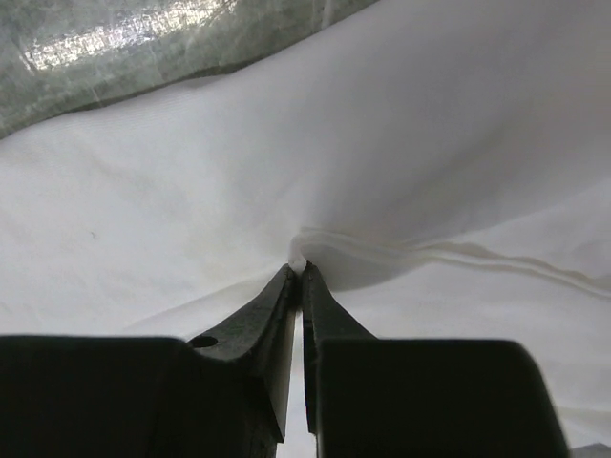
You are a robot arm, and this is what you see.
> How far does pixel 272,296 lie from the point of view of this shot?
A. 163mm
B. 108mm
B.
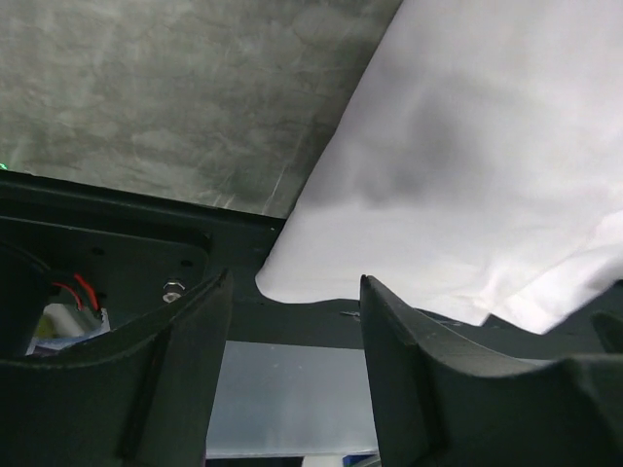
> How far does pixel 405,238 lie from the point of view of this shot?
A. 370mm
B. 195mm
B.
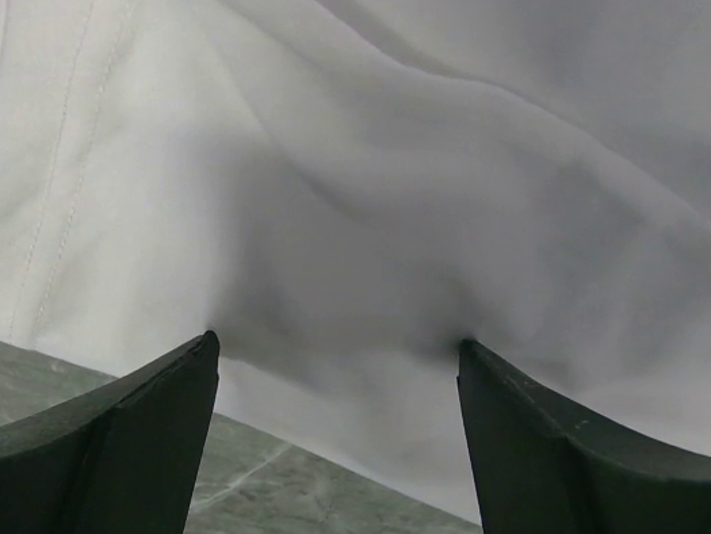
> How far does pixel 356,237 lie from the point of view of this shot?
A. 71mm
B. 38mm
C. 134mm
C.
